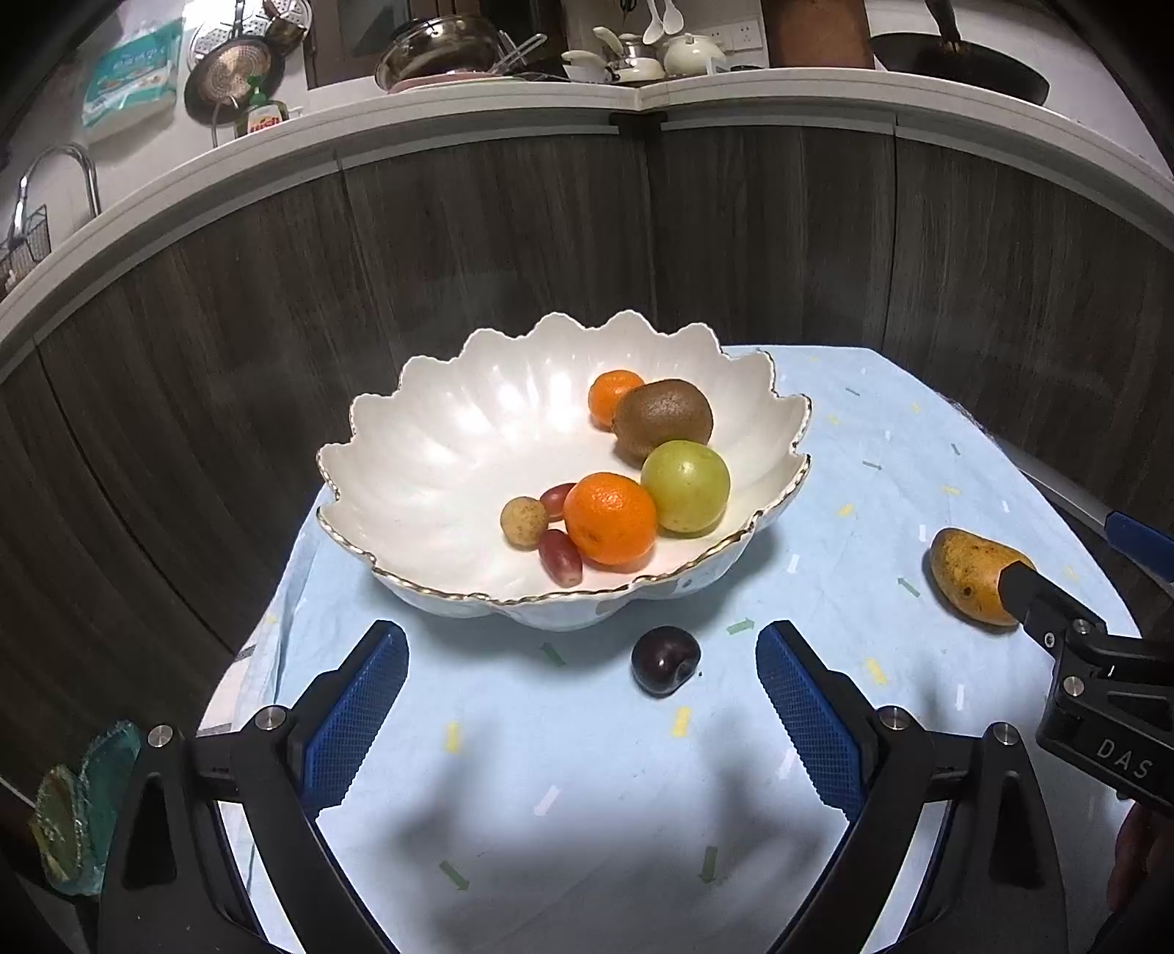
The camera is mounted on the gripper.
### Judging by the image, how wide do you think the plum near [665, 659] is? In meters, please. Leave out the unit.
0.030

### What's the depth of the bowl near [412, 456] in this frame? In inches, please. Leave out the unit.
11.7

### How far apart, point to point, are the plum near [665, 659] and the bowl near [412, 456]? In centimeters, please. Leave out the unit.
21.7

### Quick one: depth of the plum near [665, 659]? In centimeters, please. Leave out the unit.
17.3

